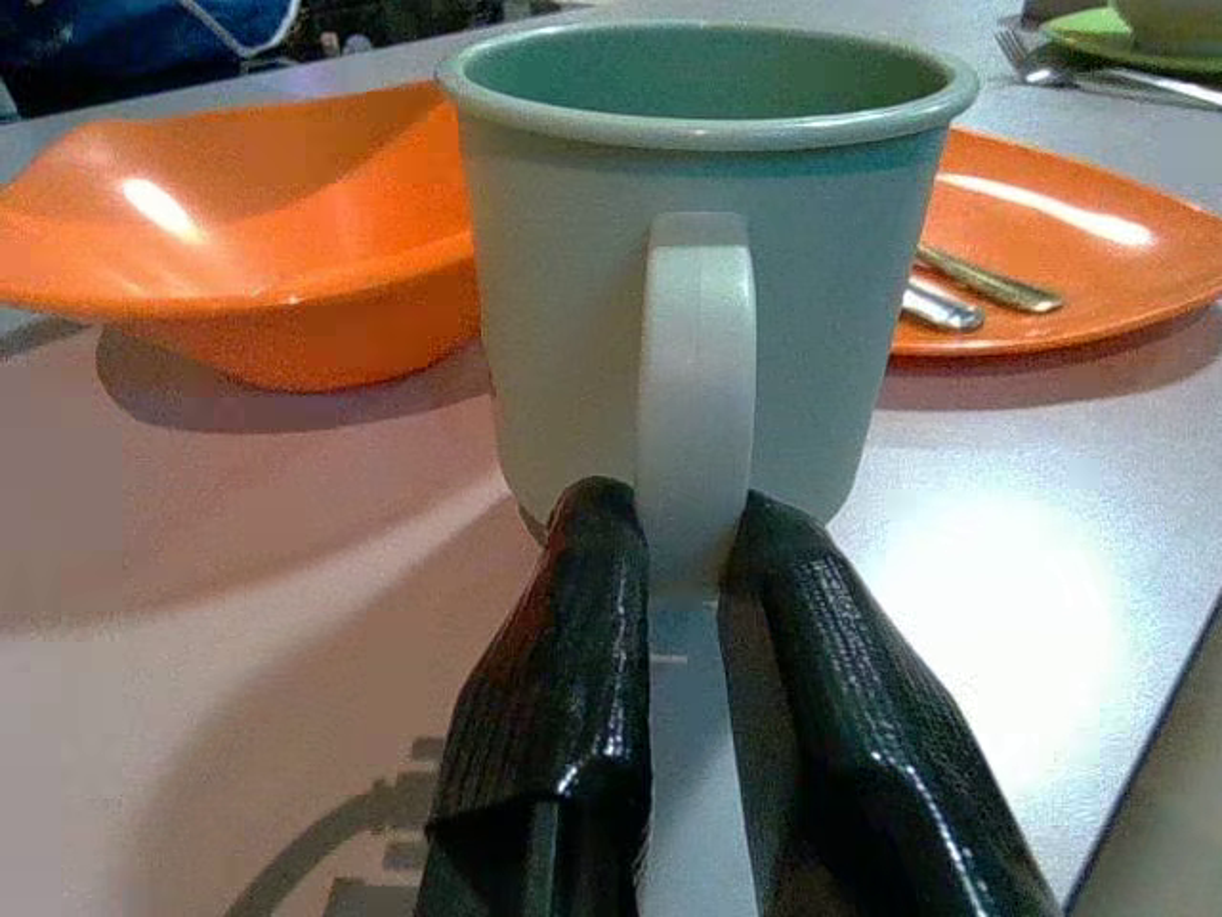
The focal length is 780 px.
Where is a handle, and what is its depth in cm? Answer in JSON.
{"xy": [697, 325], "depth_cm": 8.6}
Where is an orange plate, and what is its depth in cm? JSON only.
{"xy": [1131, 253], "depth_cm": 26.6}
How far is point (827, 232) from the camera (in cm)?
10.9
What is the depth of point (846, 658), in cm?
6.4
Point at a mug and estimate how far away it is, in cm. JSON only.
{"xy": [701, 191], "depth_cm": 10.1}
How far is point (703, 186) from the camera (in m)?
0.101
